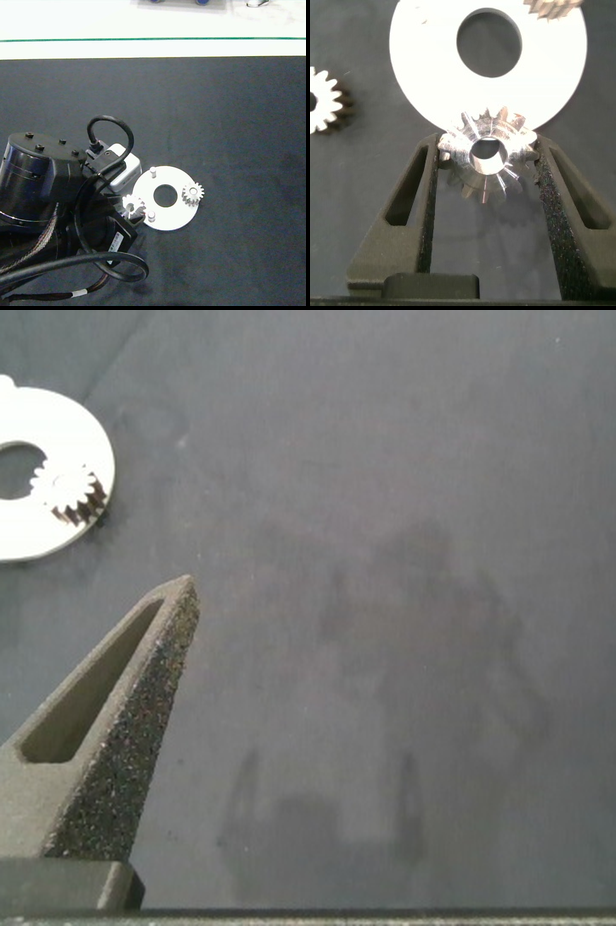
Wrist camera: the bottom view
the surface at column 289, row 409 distance from lens: 45.7 cm
measured depth of the surface at column 288, row 454: 44.6 cm
depth at the surface at column 99, row 789: 8.1 cm
true distance the surface at column 411, row 752 to the surface at column 99, row 789: 32.6 cm
depth to the surface at column 317, row 480: 44.0 cm
